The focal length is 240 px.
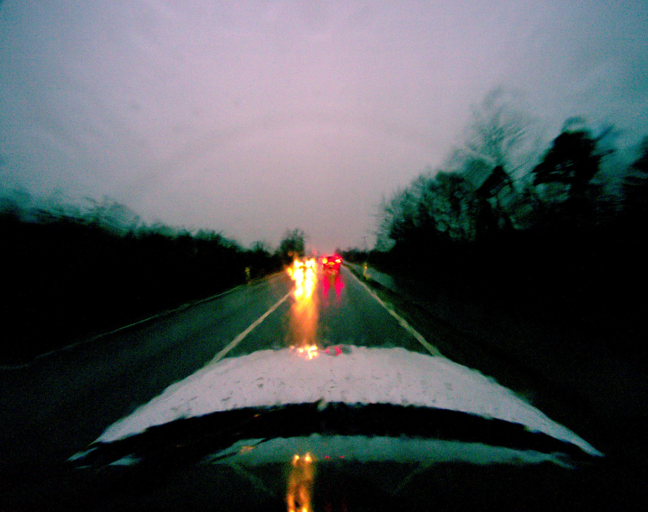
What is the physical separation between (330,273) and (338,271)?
70 centimetres

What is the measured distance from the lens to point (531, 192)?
50.7 ft

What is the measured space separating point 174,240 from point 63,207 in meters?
18.5

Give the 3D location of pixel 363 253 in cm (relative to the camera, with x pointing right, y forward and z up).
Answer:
(730, 5052, 23)

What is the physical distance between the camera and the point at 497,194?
1771cm

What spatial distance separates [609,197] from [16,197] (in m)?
49.6

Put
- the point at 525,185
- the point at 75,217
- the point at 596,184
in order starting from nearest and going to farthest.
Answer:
the point at 525,185 < the point at 75,217 < the point at 596,184

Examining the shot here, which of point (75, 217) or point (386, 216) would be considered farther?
point (386, 216)

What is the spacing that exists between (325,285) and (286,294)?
11.4 m

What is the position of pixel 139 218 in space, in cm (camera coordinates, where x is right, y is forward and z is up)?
(-2198, 2821, 409)

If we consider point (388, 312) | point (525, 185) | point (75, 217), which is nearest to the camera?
point (388, 312)

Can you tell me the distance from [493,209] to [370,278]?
10.1m

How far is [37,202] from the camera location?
59.9 feet

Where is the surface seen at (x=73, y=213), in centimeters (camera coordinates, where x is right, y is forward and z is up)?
(-2201, 2094, 353)

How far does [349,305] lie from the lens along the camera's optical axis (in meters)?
7.38

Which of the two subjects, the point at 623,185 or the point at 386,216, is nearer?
the point at 623,185

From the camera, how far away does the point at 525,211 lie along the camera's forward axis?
48.6ft

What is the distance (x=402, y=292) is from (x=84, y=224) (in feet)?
81.7

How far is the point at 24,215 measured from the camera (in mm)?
14660

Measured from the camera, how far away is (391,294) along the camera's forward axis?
10.3 m

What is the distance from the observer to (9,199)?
1596cm

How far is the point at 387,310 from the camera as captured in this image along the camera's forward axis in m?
6.83

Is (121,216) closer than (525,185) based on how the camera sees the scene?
No
